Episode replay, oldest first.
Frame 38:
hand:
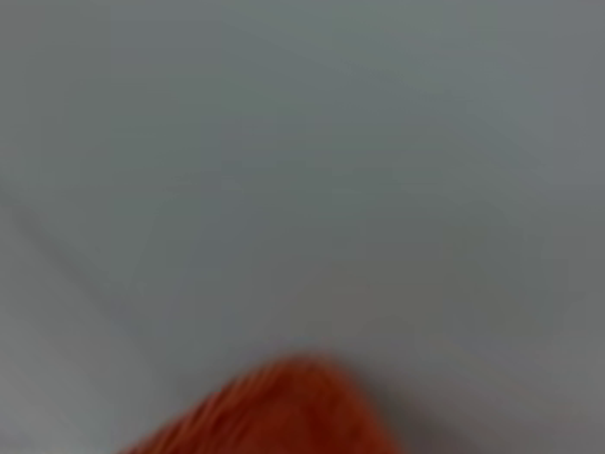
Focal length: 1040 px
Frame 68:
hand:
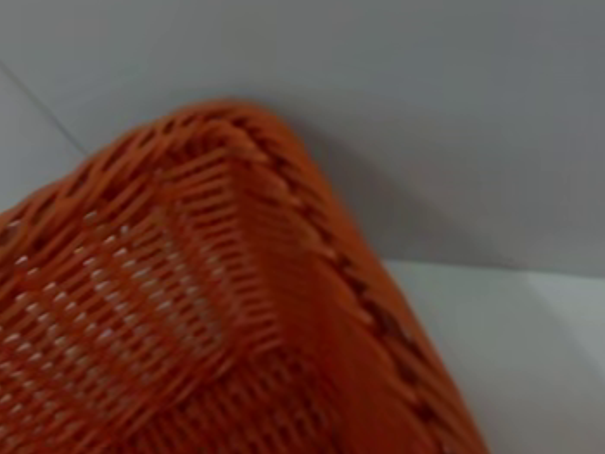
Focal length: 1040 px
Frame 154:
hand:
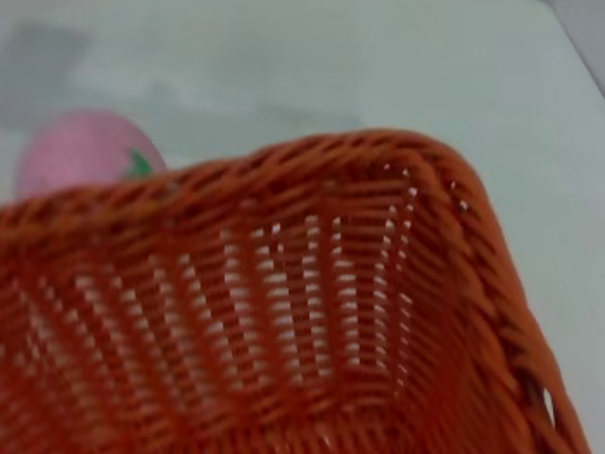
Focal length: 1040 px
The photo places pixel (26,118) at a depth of 602 millimetres.
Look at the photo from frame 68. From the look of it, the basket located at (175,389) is 369 millimetres from the camera.
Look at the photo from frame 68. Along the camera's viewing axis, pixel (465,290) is 355 millimetres out.
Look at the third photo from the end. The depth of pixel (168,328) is 474 millimetres.
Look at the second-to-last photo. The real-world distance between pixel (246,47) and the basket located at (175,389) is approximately 145 millimetres.
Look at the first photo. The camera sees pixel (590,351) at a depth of 386 millimetres.
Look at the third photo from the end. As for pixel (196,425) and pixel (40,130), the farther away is pixel (196,425).
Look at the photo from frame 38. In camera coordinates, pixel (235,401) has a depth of 470 millimetres.
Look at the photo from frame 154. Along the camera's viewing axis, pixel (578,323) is 509 millimetres out.
